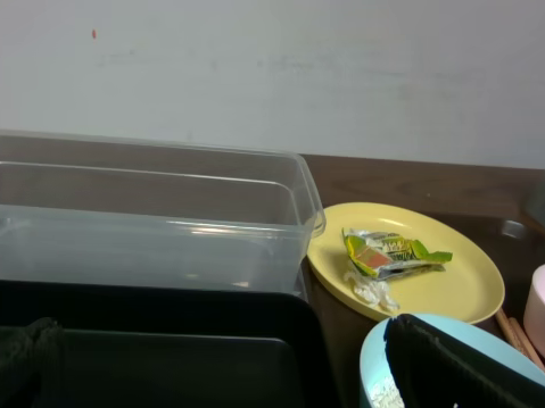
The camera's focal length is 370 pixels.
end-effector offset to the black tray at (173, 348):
Left 4 centimeters / down 15 centimeters / forward 13 centimeters.
